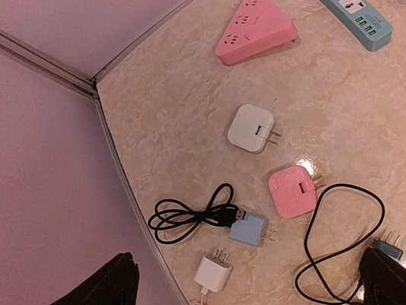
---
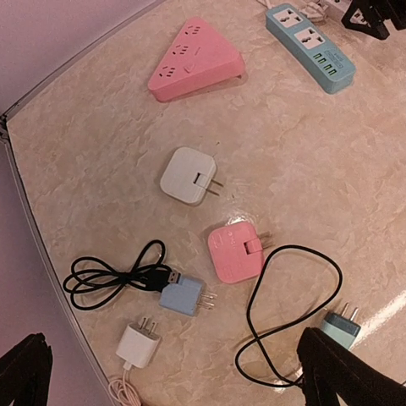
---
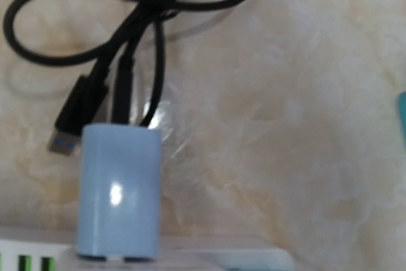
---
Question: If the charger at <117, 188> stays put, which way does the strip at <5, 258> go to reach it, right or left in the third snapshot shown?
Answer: Right

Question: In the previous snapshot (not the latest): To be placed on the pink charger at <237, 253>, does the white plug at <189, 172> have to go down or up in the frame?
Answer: Down

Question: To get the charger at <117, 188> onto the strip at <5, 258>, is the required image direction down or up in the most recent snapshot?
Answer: Down

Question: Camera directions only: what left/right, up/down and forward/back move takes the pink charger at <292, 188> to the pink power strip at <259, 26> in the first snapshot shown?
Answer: Left: 4.1 centimeters, up: 24.1 centimeters, forward: 5.0 centimeters

